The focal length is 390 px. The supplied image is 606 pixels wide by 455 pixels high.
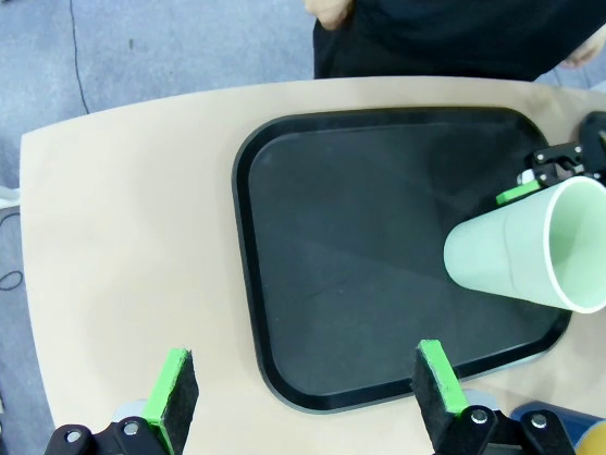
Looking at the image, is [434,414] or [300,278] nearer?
[434,414]

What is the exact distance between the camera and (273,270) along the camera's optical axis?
338mm

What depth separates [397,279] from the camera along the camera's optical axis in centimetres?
35.1

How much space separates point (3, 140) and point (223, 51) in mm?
884

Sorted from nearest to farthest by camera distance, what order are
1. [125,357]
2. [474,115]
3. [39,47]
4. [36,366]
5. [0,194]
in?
[125,357] → [474,115] → [0,194] → [36,366] → [39,47]

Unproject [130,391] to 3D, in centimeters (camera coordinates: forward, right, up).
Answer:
(31.4, -15.8, -14.7)

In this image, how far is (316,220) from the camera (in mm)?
347

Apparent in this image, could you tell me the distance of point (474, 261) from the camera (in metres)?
0.297

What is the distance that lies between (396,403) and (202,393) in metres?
0.181

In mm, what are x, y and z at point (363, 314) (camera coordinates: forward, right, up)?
(344, 55, -77)

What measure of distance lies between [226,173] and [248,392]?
0.643 feet

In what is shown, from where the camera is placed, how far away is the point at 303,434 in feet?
1.079

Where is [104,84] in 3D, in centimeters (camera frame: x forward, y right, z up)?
(119.9, -68.9, 50.6)

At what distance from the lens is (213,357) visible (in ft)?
1.073

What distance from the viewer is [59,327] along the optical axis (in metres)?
0.311

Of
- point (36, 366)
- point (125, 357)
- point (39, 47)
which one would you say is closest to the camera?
point (125, 357)

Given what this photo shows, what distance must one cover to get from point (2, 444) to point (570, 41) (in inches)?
75.82

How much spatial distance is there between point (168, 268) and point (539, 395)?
1.367ft

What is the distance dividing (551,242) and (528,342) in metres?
0.152

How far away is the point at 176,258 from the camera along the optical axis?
332 mm

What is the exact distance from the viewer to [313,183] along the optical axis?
351 millimetres

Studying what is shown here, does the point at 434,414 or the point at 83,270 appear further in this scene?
the point at 83,270

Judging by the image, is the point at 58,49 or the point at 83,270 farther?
the point at 58,49
